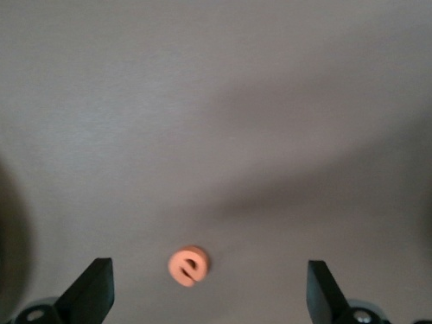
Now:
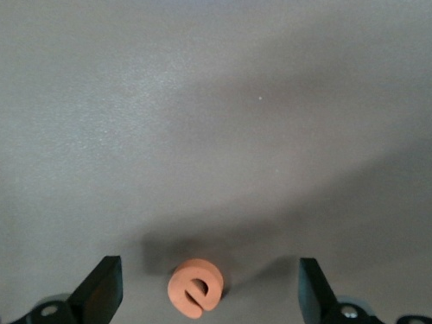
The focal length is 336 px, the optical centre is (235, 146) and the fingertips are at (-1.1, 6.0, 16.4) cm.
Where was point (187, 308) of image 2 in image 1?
[182, 279]
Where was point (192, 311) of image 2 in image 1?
[186, 282]
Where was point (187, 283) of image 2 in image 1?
[182, 262]
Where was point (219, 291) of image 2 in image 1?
[205, 268]
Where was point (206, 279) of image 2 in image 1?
[196, 260]
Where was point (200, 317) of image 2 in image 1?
[192, 286]
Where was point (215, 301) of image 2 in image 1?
[203, 275]
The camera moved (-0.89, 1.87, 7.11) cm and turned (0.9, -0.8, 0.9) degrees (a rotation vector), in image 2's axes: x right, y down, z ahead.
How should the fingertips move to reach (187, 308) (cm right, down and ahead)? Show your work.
Match in image 1: (182, 279)
Lens distortion: small
Corrected for the turn = (182, 279) rotated by (-0.9, 0.8, -0.9) degrees = (189, 286)
Disparity in y = 286 − 308 = -22 px
Pixels from centre = 286 − 146 = 140 px
Depth = (focal length × move down − pixels from centre × move ahead) ÷ disparity = (336 × 1.87 − 140 × 7.11) ÷ (-22) = (628.32 − 995.4) ÷ (-22) = -367.08 ÷ (-22) = 16.7 cm
Right of the camera = (x − centre x) × depth ÷ focal length = (187 − 235) × 16.7 ÷ 336 = -2.4 cm
Down from the camera = (y − centre y) × depth ÷ focal length = (308 − 146) × 16.7 ÷ 336 = 8.1 cm
Offset = (right, down, depth) − fingertips = (-2.4, 8.1, 16.7) − (-1.1, 6.0, 16.4) = (-1.3, 2.1, 0.3) cm
Is that point where the fingertips would close? no
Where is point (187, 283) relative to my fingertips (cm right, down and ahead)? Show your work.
Match in image 1: (182, 262)
Lens distortion: small
Corrected for the turn = (182, 262) rotated by (-0.9, 0.8, -0.9) degrees = (188, 268)
Disparity in y = 268 − 283 = -15 px
Pixels from centre = 268 − 146 = 122 px
Depth = (focal length × move down − pixels from centre × move ahead) ÷ disparity = (336 × 1.87 − 122 × 7.11) ÷ (-15) = (628.32 − 867.42) ÷ (-15) = -239.1 ÷ (-15) = 15.9 cm
Right of the camera = (x − centre x) × depth ÷ focal length = (187 − 235) × 15.9 ÷ 336 = -2.3 cm
Down from the camera = (y − centre y) × depth ÷ focal length = (283 − 146) × 15.9 ÷ 336 = 6.5 cm
Offset = (right, down, depth) − fingertips = (-2.3, 6.5, 15.9) − (-1.1, 6.0, 16.4) = (-1.2, 0.5, -0.5) cm
Is that point where the fingertips would close? yes
